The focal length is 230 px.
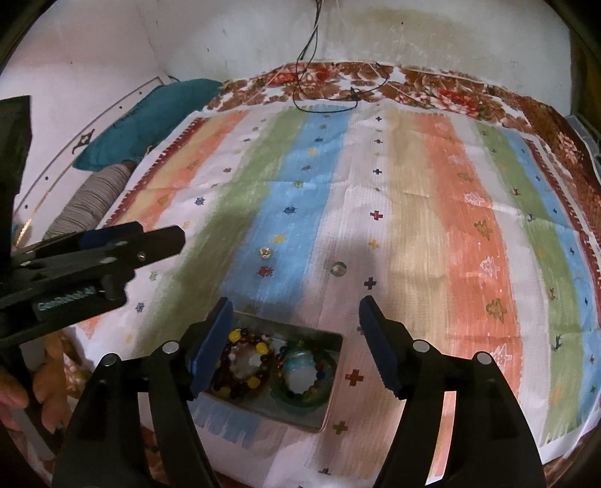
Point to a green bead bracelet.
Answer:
(304,379)

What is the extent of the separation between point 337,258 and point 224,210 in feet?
0.739

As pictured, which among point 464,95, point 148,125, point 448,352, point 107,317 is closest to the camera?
point 448,352

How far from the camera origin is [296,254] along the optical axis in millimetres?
323

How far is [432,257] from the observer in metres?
0.277

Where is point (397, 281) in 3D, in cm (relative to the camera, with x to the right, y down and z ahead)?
(12.2, 4.5, 26.8)

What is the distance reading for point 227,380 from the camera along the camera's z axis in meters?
0.224

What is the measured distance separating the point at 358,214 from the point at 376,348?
0.271 meters

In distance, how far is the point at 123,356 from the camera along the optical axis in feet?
0.807

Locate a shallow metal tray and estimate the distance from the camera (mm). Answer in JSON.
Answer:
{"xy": [311, 415], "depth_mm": 191}

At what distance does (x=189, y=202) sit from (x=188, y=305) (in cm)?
23.0

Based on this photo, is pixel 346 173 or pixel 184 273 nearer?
pixel 184 273

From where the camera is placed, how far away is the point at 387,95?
58.9 cm

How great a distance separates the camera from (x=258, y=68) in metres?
0.806

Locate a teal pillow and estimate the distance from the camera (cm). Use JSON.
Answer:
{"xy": [150, 120], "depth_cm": 63.8}

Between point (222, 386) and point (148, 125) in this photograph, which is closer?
point (222, 386)

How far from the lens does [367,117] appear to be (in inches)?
20.77

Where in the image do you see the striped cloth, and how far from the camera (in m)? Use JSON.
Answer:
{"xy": [451, 210], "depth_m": 0.314}

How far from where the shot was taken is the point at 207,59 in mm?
785

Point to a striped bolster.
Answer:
[94, 199]

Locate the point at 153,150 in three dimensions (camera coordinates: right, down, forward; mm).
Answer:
(-507, -327, 632)

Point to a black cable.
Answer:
(323, 101)

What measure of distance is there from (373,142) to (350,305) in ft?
1.205
